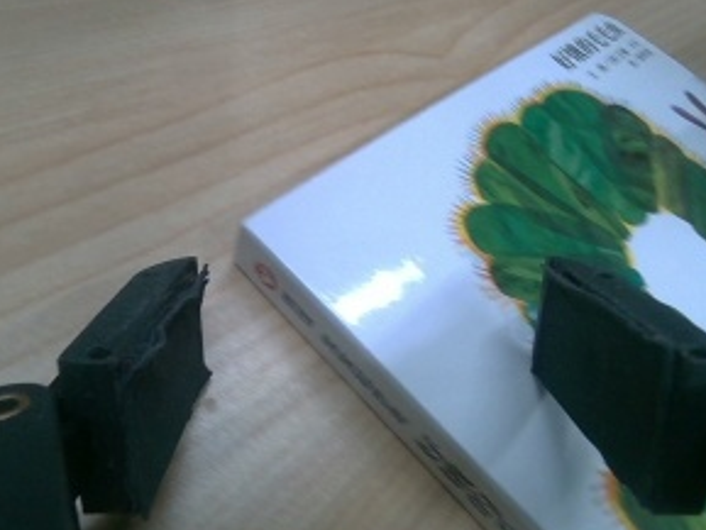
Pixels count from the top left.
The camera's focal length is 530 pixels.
The book near <406, 274> has a depth from the camera of 114 mm.
The estimated distance from the spot at pixel <626, 316> to the book near <406, 274> is 48 mm.
Along the camera's viewing axis, the spot at pixel <626, 316> is 72 mm out.
The real-world distance between the spot at pixel <636, 203> and the spot at pixel <108, 497> is approximately 145 mm.
The picture puts the spot at pixel <651, 389> at a depth of 67 mm.
